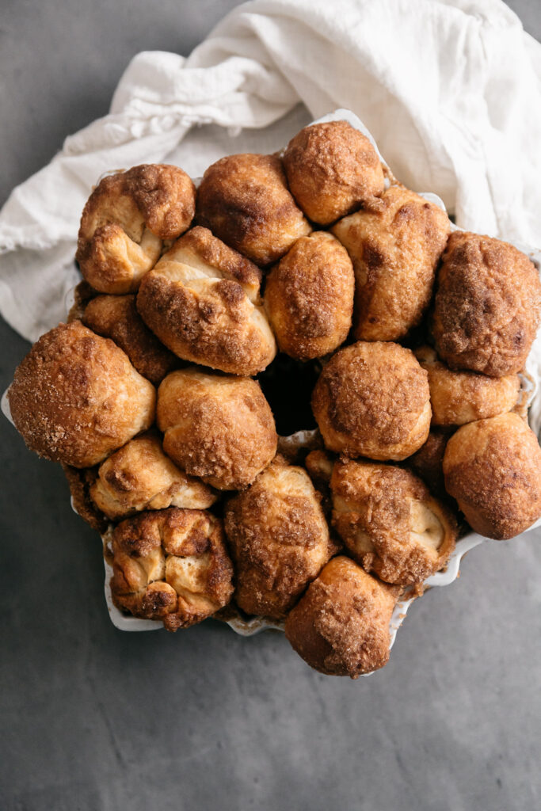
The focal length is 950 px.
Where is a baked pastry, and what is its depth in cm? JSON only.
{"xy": [276, 539], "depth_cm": 41.3}
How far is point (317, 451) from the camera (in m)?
0.44
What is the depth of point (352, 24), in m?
0.51
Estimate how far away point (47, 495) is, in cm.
55.7
